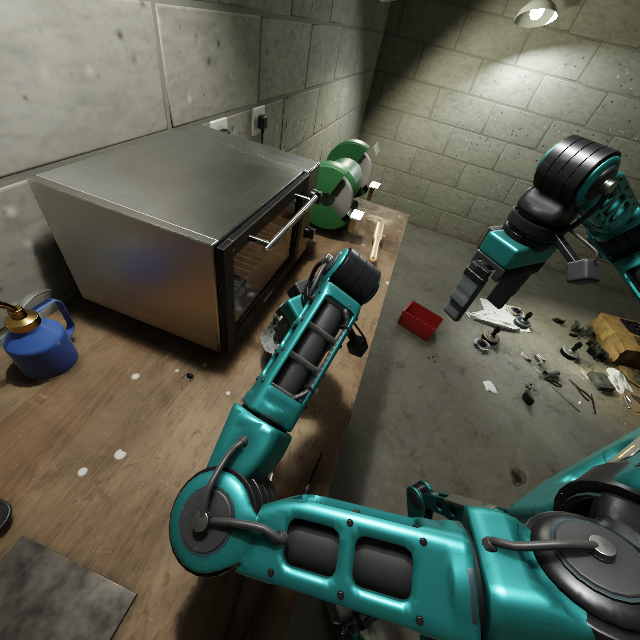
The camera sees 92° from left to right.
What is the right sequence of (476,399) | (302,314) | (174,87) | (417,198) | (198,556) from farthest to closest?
(417,198), (476,399), (174,87), (302,314), (198,556)

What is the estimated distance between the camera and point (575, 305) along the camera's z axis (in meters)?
2.691

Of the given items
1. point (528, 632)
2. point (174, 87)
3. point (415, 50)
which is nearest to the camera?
point (528, 632)

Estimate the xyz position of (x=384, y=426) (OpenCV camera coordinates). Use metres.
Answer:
(0.323, 0.534, 1.550)

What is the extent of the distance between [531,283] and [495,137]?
4.248ft

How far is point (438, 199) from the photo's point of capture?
2998mm

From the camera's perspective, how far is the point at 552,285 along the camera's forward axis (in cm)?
286.3

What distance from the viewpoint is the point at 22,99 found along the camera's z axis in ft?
1.491

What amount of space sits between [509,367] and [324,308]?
2072mm

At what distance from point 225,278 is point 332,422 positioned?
0.312 m

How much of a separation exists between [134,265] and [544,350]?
2.550 m

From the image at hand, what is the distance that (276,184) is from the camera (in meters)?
0.605

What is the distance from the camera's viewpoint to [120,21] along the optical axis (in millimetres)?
545

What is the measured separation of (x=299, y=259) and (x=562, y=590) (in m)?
0.804

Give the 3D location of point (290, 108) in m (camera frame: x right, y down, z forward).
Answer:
(-0.125, -0.893, 1.307)

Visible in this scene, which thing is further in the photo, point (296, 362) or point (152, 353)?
point (152, 353)

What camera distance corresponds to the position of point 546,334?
232.5cm

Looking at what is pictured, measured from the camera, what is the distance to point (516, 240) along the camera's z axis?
1.299 ft

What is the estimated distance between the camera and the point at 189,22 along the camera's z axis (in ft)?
2.230

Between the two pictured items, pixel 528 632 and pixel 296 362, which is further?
pixel 296 362

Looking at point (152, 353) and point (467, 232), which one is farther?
point (467, 232)

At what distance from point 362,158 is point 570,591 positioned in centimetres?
115.1

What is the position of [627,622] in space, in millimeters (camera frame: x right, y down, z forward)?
(188, 185, 189)
